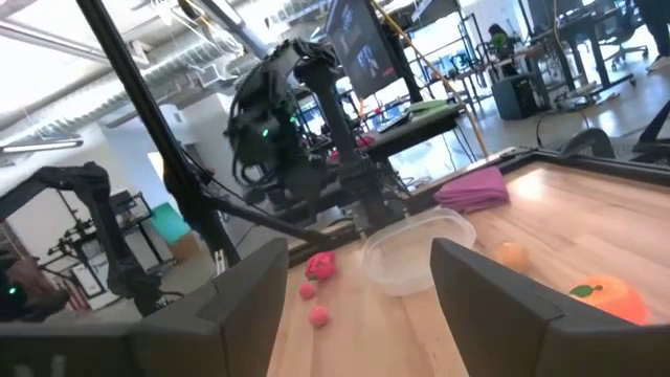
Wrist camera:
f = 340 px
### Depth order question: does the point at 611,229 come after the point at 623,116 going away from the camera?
No.

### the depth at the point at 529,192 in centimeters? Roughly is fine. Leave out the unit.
62

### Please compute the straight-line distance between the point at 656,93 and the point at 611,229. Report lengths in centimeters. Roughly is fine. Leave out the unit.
369

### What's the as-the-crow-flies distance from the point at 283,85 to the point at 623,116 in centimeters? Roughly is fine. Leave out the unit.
342

